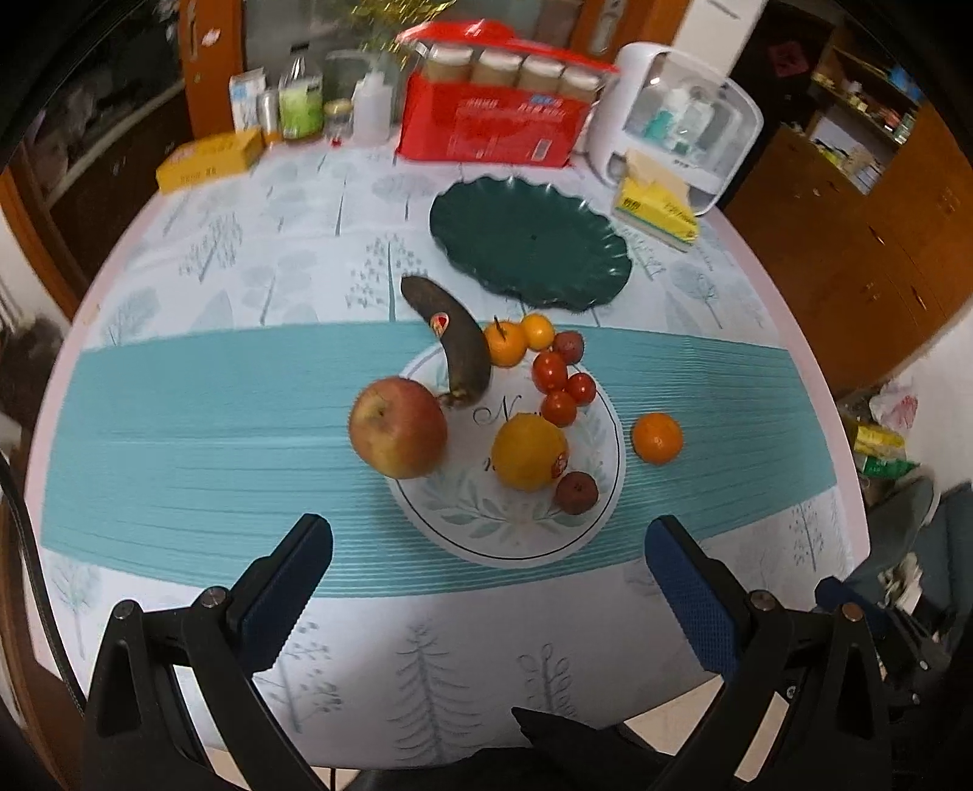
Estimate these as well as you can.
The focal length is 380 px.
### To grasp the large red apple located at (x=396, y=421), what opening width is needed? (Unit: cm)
6.5 centimetres.

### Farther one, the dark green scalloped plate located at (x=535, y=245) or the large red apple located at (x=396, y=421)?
The dark green scalloped plate.

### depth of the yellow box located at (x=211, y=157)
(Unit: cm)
36.6 centimetres.

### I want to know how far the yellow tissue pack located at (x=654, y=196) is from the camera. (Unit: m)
0.451 metres.

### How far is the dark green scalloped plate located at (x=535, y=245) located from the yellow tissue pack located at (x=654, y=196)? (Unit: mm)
237 millimetres.

